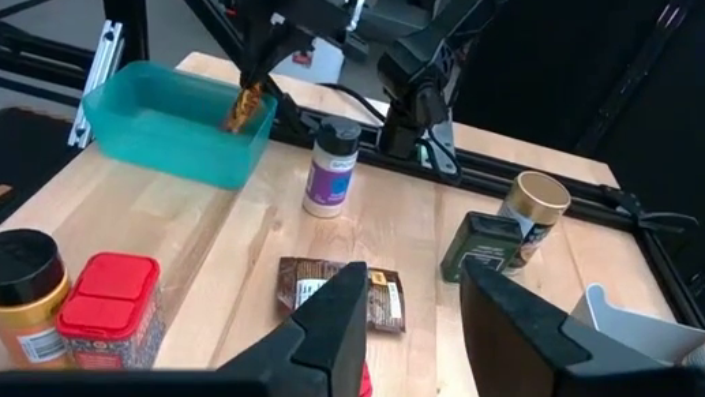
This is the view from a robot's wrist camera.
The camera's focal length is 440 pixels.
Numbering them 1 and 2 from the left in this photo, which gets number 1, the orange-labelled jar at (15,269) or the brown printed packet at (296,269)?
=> the orange-labelled jar
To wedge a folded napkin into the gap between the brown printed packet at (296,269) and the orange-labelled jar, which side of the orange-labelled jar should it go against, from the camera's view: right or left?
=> right
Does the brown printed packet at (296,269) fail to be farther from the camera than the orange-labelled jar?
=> no
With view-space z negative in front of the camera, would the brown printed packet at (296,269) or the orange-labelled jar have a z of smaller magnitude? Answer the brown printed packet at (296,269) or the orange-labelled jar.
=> the orange-labelled jar
